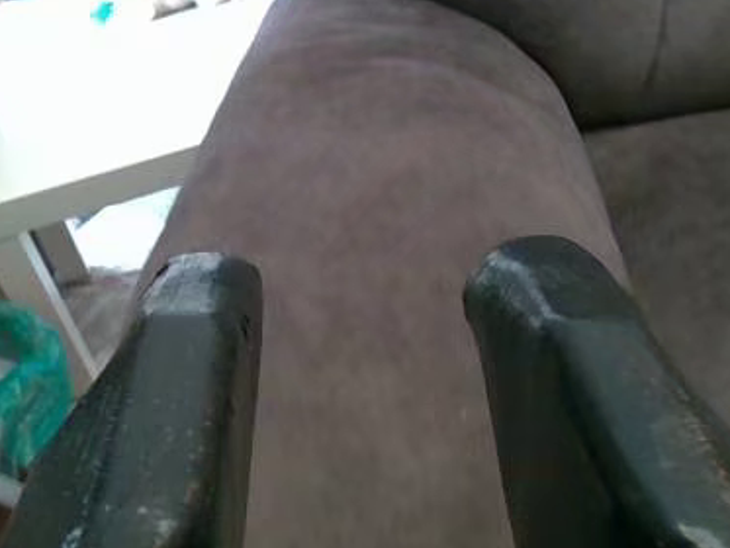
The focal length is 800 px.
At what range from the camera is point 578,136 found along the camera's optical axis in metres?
0.651

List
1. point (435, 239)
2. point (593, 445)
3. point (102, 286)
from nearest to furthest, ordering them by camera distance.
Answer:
1. point (593, 445)
2. point (435, 239)
3. point (102, 286)

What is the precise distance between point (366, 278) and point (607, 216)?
295 mm

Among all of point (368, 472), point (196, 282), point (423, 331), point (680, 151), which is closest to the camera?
point (196, 282)

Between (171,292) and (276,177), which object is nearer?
(171,292)

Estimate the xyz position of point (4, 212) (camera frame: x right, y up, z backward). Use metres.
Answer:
(-0.421, 0.072, -0.894)

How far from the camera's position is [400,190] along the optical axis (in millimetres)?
417

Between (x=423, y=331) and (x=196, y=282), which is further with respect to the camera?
(x=423, y=331)

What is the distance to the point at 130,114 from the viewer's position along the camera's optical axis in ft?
3.293

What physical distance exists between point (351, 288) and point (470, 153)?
6.01 inches

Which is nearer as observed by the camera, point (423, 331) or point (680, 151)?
point (423, 331)

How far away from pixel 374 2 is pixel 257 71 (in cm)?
13.0

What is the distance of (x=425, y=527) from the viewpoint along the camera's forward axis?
0.898 ft

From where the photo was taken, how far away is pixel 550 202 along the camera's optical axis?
0.462m

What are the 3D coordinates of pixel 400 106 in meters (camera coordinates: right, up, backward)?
(0.021, 0.106, -0.497)

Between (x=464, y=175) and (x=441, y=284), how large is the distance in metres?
0.102

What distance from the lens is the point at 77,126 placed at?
0.999 meters

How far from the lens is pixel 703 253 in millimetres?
534

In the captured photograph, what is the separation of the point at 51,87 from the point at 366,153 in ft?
2.735

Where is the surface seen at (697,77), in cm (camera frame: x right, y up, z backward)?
(27.6, 16.5, -67.0)

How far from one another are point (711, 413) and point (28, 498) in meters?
0.057

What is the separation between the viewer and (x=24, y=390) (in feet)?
2.517

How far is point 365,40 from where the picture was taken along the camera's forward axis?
0.585 m
